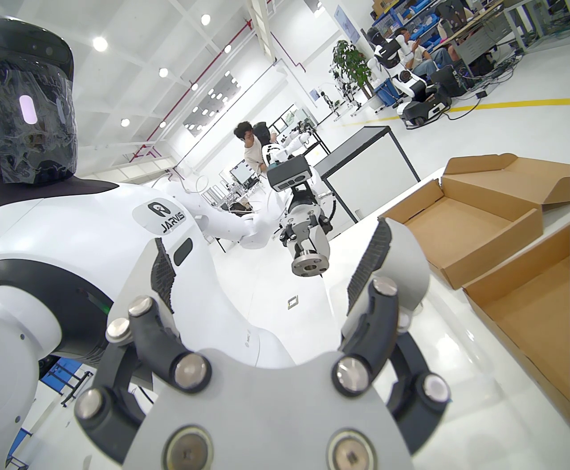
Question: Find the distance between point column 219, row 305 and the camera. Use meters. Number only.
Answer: 0.406

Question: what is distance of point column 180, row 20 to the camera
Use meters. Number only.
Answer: 3.594

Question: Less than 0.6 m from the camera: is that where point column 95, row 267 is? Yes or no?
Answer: Yes.

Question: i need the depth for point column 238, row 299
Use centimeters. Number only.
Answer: 274.1

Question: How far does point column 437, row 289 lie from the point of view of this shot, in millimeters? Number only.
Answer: 458

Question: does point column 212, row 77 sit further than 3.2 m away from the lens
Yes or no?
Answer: Yes.

